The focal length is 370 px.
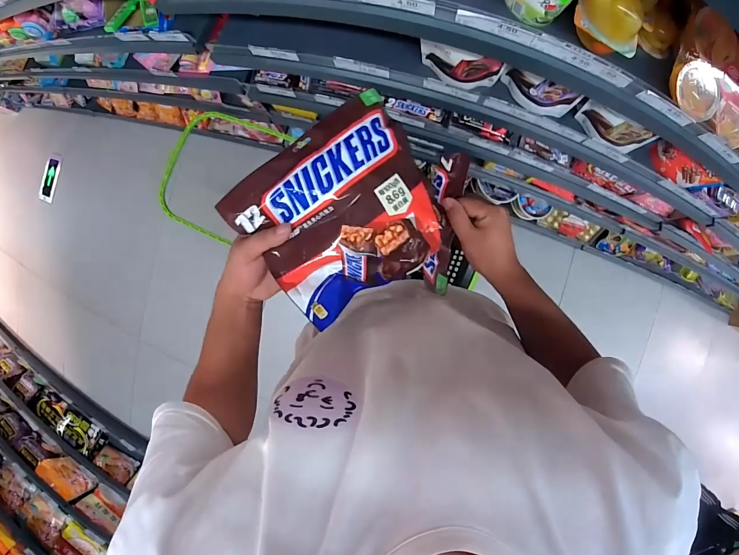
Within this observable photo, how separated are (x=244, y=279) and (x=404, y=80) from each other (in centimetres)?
45.4

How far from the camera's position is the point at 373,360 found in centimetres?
34.3

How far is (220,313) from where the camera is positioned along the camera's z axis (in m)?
0.399

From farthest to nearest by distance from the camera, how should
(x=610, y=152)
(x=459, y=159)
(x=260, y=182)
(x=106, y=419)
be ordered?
(x=106, y=419)
(x=610, y=152)
(x=459, y=159)
(x=260, y=182)

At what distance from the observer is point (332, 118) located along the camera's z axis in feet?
1.218

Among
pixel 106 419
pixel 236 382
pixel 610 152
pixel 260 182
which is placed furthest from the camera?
pixel 106 419

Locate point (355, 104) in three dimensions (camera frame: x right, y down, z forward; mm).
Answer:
(-13, -192, 374)

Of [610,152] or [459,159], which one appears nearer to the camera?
[459,159]

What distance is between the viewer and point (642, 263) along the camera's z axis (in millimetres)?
1151

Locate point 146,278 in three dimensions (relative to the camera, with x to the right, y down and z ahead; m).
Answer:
(-0.970, 0.020, 1.381)

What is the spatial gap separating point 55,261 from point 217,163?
1.128 m

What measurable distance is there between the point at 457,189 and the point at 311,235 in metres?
0.199

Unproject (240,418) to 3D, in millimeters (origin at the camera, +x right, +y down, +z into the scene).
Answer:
(-150, 171, 395)

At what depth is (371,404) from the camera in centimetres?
28.4

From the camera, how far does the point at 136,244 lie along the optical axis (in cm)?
137.2

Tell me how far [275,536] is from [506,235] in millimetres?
391

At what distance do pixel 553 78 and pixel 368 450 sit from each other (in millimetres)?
554

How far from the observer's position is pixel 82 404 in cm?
141.0

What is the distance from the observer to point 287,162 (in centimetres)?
36.1

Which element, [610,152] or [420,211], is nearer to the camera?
[420,211]

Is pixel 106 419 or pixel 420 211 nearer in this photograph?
pixel 420 211

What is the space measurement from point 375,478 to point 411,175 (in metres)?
0.304

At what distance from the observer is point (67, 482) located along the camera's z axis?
0.936 metres
